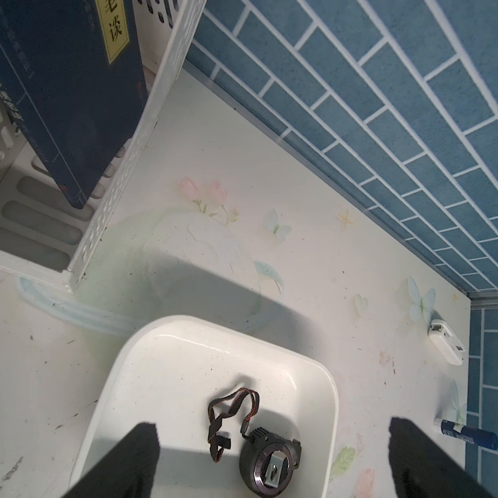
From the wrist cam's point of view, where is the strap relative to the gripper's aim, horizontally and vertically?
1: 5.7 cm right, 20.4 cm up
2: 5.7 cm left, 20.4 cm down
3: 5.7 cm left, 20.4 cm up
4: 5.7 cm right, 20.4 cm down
2

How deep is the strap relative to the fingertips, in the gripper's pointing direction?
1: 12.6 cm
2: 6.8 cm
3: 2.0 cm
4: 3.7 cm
1

